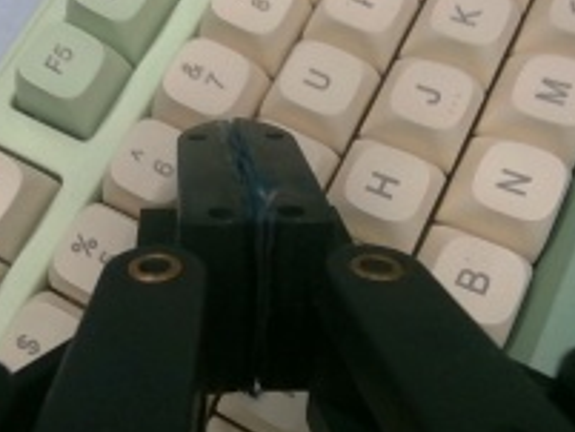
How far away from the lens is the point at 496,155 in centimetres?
11.2

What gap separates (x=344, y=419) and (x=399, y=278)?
1.9 centimetres

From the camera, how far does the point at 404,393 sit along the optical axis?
5.8 centimetres

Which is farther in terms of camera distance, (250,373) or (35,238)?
(35,238)

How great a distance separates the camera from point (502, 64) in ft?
0.410

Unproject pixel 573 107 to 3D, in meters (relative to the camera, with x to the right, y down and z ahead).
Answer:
(0.048, -0.019, 0.114)

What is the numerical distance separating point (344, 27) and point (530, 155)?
0.040m

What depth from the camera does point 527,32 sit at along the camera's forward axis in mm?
123

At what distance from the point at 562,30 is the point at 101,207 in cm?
8.8

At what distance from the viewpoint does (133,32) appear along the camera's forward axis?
0.394 ft

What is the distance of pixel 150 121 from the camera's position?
0.111 meters

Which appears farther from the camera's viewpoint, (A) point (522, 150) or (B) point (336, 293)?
(A) point (522, 150)

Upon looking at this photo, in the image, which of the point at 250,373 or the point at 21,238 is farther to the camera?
the point at 21,238

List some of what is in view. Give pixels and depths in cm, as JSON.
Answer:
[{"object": "pale green plastic keyboard", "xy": [84, 153], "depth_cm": 11.7}]

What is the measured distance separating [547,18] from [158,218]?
3.19 inches

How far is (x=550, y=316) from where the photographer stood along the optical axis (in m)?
0.104

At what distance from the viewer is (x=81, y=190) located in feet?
0.373

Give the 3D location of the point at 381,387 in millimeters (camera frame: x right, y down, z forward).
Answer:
(9, 17, 62)
